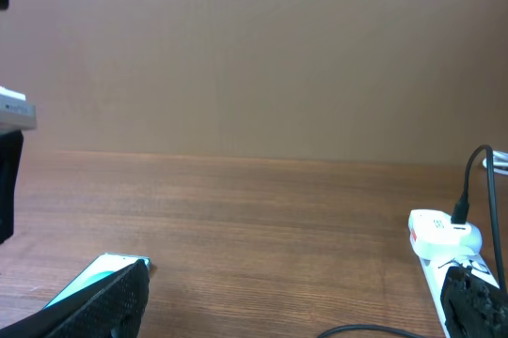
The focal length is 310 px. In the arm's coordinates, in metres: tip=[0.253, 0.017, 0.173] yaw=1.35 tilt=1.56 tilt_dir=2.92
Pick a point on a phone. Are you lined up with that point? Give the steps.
Phone: pixel (109, 262)
Going straight down, the gripper lands: below the picture
Offset right in the picture ≈ -0.219 m
Offset up in the picture ≈ 0.199 m
Picture right, in the arm's axes = (cos(yaw), sin(yaw)) = (cos(1.35), sin(1.35)) = (0.219, 0.976)
Picture up, in the arm's axes = (-sin(yaw), cos(yaw)) = (-0.976, 0.219)
Move = offset right * picture right + offset up * picture up = -0.219 * (0.219, 0.976) + 0.199 * (-0.976, 0.219) = (-0.242, -0.170) m
New position = tip + move = (0.253, 0.017) + (-0.242, -0.170) = (0.011, -0.153) m
Distance to move = sqrt((-0.242)^2 + (-0.170)^2) = 0.296 m
Lined up (within 0.02 m)? 0.296 >= 0.02, so no
